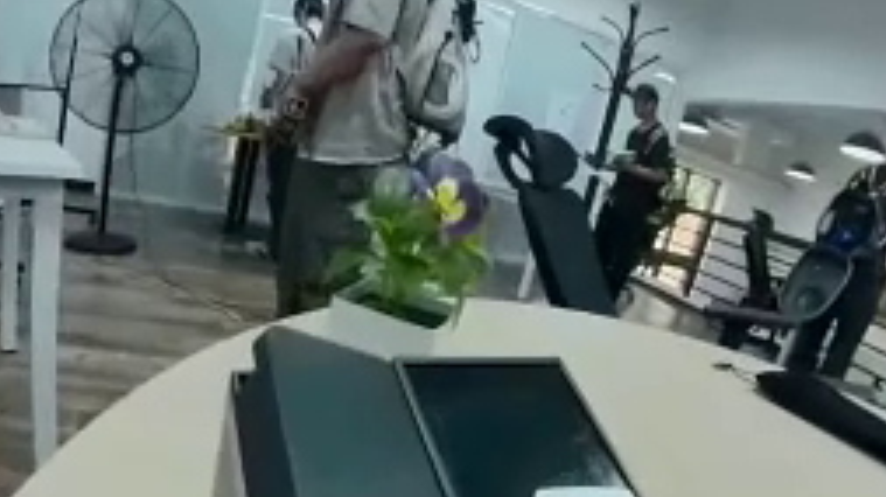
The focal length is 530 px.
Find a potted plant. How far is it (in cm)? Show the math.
Position in the image: (397, 288)
Edges: (369, 235), (473, 284)
Size in the image = sqrt((473 - 369)**2 + (284 - 235)**2) = 115 px
Actual size ~ 6.8 cm
Depth = focal length * actual size / size in the image = 530 * 6.8 / 115 = 31.3 cm
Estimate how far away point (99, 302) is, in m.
2.115
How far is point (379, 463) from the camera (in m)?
0.131
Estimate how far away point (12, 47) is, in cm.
198.1
